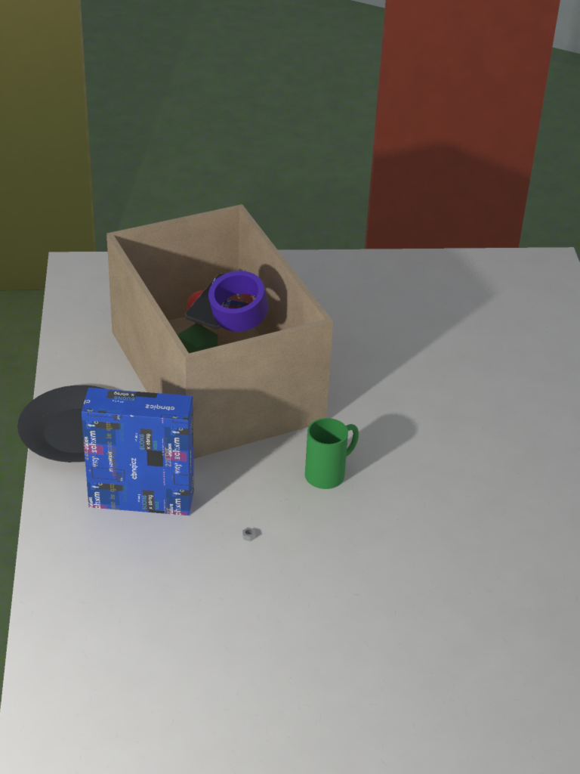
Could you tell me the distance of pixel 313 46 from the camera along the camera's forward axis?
5559 mm

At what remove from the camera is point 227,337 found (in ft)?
8.66

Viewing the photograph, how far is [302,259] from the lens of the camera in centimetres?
284.9

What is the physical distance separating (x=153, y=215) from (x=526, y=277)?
2.02 meters

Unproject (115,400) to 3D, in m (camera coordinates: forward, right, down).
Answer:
(2.181, -0.268, 0.021)

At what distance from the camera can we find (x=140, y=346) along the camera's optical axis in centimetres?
247.8

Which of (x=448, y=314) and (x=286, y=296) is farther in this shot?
(x=448, y=314)

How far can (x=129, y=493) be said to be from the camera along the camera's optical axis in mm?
2262

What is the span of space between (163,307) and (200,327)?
0.11 meters

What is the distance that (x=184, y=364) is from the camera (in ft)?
7.40

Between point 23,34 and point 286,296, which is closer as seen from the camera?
point 286,296

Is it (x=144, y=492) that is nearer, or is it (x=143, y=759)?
(x=143, y=759)

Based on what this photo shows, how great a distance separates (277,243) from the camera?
14.758 ft

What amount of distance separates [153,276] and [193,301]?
0.10m

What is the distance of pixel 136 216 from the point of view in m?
4.59

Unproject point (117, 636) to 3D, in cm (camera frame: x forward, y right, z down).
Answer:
(208.8, -25.4, 36.6)

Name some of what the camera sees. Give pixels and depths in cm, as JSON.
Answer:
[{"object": "box", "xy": [139, 450], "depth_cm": 220.1}]

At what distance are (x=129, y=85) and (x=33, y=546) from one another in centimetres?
334.4
